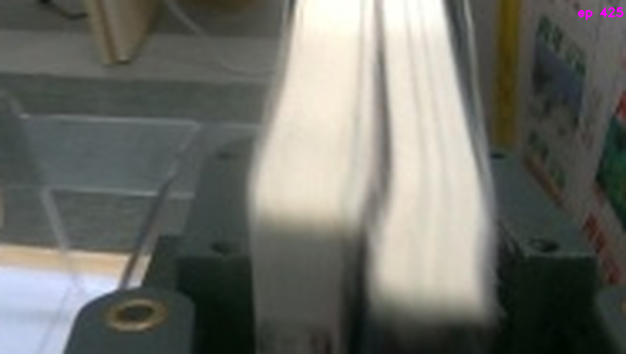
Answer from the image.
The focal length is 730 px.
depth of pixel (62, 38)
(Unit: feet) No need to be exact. 6 feet
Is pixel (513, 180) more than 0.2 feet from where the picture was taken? yes
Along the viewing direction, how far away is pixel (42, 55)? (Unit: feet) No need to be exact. 6 feet
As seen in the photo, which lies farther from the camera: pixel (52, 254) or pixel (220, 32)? pixel (220, 32)
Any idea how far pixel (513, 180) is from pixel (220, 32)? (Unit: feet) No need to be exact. 6 feet
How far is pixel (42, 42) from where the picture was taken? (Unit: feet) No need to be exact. 6 feet
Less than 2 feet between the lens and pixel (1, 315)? yes
